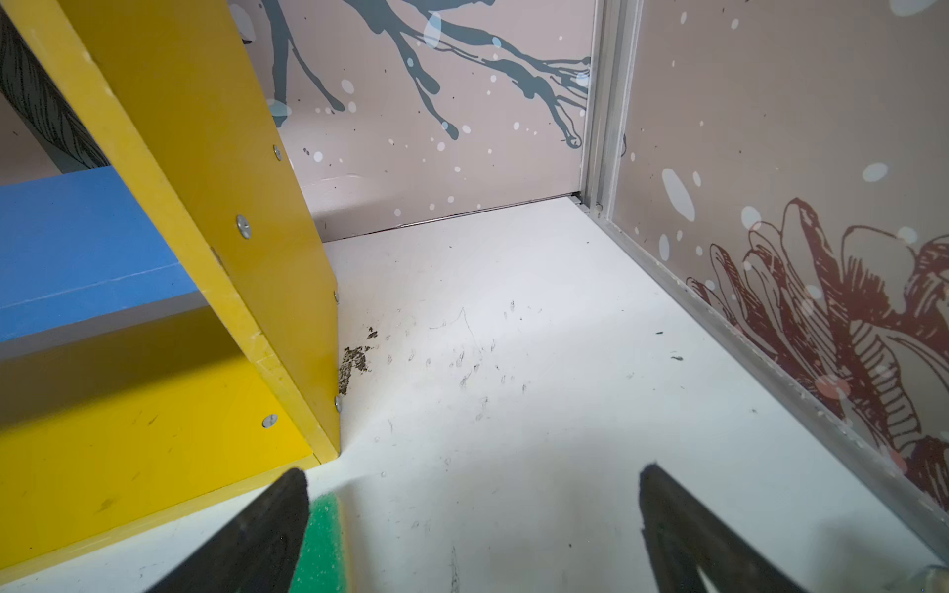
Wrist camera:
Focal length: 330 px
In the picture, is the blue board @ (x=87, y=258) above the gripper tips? Yes.
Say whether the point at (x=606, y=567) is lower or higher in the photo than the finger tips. In the photo, the point at (x=606, y=567) appears lower than the finger tips.
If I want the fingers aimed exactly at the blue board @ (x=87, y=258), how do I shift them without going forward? Slide 15.7 cm left and 3.7 cm up.
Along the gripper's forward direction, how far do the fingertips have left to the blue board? Around 6.8 cm forward.
